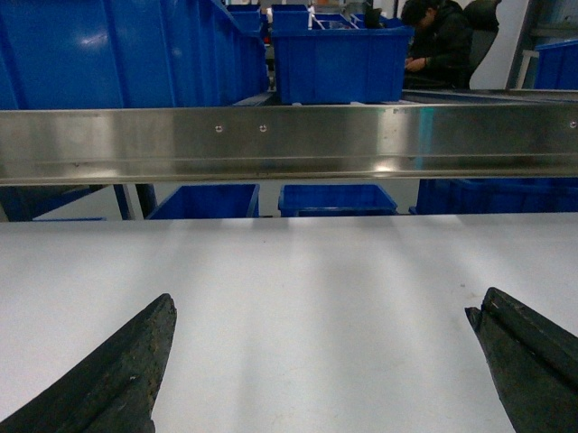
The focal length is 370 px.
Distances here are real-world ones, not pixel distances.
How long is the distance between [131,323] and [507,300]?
91mm

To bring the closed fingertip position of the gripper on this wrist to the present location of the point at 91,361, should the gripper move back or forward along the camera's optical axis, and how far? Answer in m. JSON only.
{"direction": "back", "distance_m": 0.027}

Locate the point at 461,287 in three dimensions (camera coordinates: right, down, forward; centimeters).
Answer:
(19.3, 7.1, 43.7)

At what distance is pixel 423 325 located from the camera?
0.383 m

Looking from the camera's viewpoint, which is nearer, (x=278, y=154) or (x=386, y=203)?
(x=278, y=154)

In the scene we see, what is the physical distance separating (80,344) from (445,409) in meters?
0.345

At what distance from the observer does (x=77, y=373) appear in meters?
0.070

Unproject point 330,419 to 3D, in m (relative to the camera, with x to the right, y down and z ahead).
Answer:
(0.026, 0.154, 0.294)

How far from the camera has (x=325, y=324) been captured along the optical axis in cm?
38.5

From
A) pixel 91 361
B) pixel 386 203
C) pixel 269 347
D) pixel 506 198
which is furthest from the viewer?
pixel 386 203

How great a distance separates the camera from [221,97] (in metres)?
0.606

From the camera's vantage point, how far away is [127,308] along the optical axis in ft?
1.330

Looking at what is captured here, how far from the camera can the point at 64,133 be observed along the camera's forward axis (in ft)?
1.489

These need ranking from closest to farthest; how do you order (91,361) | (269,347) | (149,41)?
(91,361) < (269,347) < (149,41)

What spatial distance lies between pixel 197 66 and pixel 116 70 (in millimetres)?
98

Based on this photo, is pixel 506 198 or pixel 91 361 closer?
pixel 91 361

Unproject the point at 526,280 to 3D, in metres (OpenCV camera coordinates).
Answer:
(0.278, 0.065, 0.447)

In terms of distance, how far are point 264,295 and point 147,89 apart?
0.299 meters

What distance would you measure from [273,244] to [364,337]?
0.654 ft

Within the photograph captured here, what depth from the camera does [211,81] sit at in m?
0.544

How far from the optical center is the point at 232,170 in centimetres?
49.3

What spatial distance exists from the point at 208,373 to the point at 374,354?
0.510 ft

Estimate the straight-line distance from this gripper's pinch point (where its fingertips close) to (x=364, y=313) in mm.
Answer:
313

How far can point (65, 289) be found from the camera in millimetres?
437

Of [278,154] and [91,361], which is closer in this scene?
[91,361]

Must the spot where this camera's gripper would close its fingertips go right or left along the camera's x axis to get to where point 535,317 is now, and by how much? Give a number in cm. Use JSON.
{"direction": "right", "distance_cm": 4.6}

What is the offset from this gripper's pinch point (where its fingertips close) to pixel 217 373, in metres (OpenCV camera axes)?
(-0.082, 0.110, 0.230)
